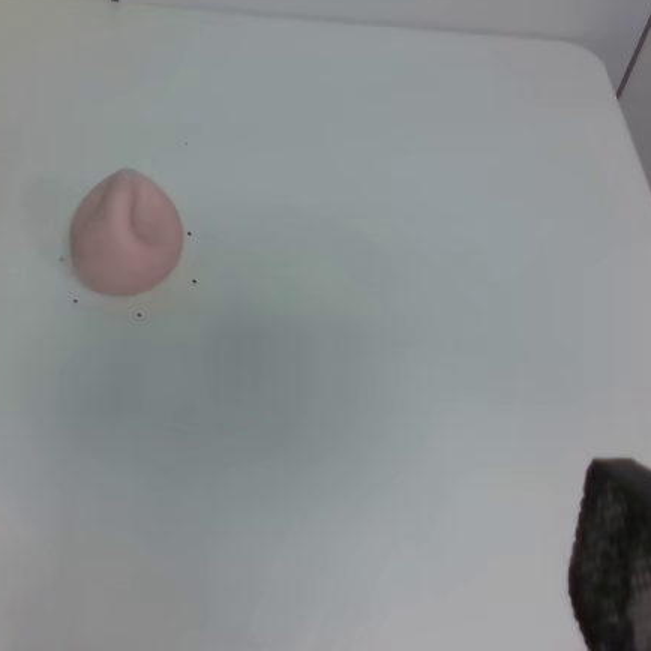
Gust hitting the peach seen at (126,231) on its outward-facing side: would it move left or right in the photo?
right
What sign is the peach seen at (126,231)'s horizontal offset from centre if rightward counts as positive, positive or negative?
negative
